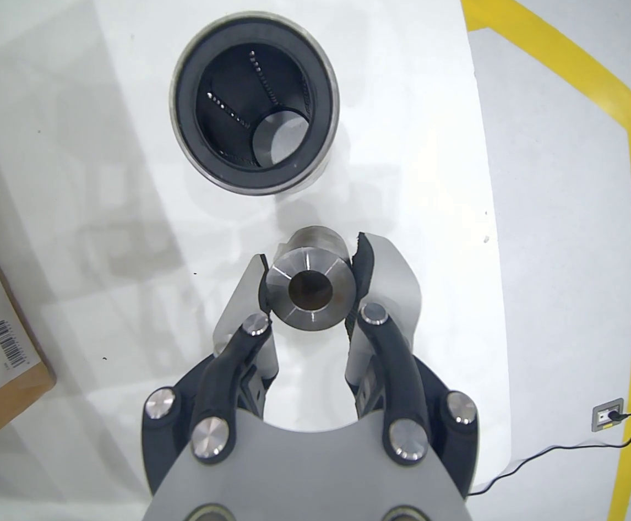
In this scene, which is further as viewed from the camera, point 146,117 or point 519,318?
point 519,318

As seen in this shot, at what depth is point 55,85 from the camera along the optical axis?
13.8 cm

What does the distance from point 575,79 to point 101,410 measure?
3.691 ft

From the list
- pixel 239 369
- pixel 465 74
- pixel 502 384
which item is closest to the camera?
pixel 239 369

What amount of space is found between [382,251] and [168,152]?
0.132 meters

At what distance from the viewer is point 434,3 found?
0.118m

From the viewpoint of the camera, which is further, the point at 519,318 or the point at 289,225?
the point at 519,318

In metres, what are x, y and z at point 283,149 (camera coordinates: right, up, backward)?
(-0.019, 0.061, -0.143)

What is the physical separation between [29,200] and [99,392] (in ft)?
0.479

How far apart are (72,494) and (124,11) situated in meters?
0.402

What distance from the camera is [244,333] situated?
87 millimetres

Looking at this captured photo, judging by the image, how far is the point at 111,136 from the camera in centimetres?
14.5

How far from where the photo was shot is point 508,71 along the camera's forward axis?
2.026 ft

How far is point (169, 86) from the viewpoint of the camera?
5.38 inches

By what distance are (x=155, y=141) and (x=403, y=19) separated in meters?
0.147

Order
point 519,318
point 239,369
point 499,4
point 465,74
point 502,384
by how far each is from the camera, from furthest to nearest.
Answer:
point 519,318 > point 499,4 > point 502,384 > point 465,74 > point 239,369

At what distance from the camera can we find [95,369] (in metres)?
0.188

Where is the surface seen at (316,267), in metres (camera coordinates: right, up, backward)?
(-0.001, -0.003, -0.101)

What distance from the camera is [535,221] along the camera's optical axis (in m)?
0.701

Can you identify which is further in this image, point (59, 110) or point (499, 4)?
point (499, 4)

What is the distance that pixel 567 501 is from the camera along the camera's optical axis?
942 millimetres

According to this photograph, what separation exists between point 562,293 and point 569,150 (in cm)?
41.6

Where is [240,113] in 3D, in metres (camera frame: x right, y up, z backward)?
(-0.034, 0.065, -0.113)
